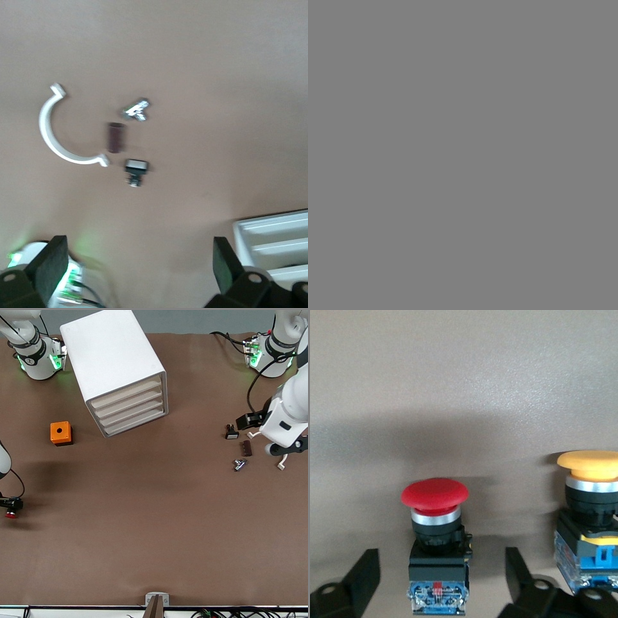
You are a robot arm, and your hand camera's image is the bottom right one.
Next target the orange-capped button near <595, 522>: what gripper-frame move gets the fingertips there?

Right by 8.5 centimetres, up by 3.2 centimetres, back by 2.8 centimetres.

